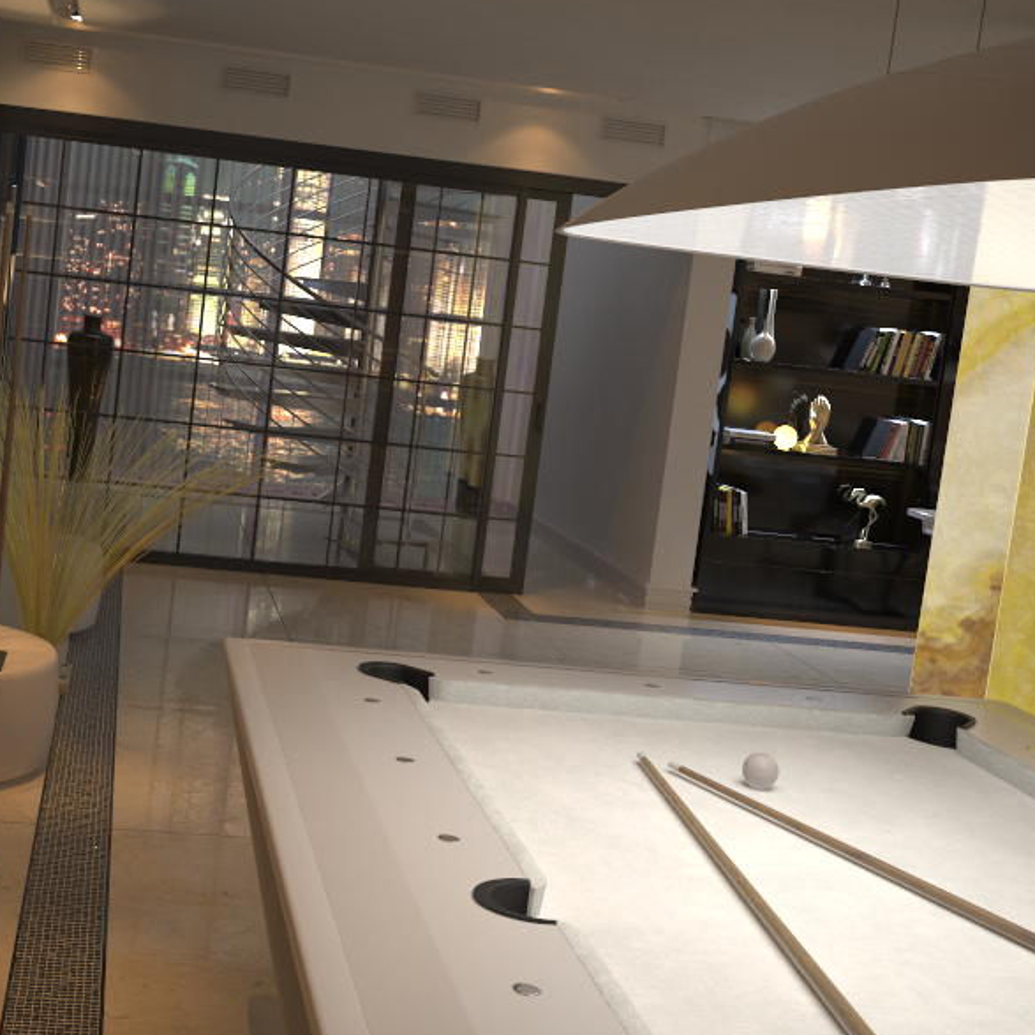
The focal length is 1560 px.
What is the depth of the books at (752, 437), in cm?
856.3
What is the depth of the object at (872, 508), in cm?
873.4
